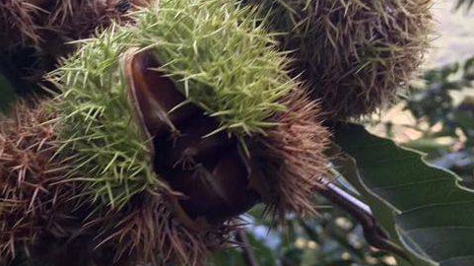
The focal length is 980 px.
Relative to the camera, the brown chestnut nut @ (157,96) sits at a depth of 0.230 metres.
